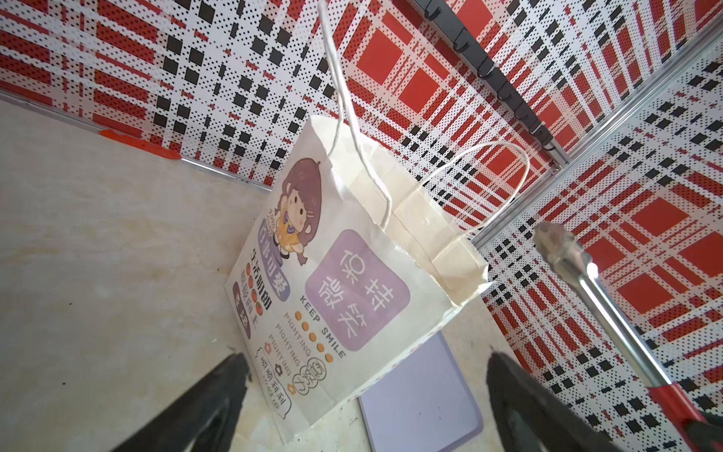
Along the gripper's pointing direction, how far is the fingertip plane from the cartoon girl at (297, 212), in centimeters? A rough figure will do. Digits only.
16
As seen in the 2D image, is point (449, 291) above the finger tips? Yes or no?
yes
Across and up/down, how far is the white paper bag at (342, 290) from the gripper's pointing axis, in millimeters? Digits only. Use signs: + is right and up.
(-19, -60)
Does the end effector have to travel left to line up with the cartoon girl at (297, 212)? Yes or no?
yes
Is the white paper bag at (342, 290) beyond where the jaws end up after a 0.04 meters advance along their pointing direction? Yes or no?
yes
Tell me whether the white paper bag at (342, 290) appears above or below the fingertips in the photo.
above
